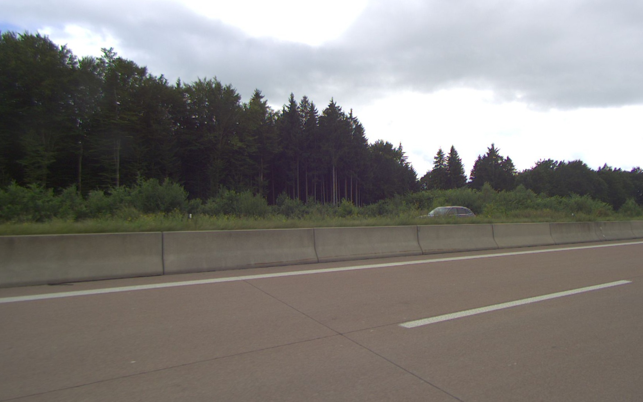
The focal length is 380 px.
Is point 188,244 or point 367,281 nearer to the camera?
point 367,281

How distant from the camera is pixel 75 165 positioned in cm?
6475

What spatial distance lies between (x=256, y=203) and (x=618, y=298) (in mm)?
42062

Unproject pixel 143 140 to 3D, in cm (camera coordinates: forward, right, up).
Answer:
(6237, -2870, 941)

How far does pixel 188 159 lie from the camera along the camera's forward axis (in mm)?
68704

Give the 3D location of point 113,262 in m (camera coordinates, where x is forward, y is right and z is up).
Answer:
(7.23, -3.89, -1.11)

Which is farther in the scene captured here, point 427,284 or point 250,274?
point 250,274

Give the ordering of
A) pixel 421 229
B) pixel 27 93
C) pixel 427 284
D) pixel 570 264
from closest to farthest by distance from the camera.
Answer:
pixel 427 284, pixel 570 264, pixel 421 229, pixel 27 93

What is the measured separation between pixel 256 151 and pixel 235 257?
6356 centimetres

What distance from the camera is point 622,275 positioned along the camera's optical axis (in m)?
7.94

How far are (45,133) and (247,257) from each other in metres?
60.4

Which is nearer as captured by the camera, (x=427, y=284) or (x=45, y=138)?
(x=427, y=284)

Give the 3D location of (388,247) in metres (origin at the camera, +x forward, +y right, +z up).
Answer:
(10.65, 1.85, -1.23)

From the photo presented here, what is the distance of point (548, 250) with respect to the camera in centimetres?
1158

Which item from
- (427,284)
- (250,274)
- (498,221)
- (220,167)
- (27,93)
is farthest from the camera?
(220,167)

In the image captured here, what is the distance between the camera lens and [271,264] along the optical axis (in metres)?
8.66

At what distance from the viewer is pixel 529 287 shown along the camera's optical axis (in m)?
6.54

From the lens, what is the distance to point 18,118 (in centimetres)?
5274

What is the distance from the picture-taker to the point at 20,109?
53.6 metres

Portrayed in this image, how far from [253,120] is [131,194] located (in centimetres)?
3146

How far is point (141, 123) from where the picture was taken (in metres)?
61.6

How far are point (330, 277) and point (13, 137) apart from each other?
73.3 meters

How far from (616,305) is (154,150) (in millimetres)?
65294
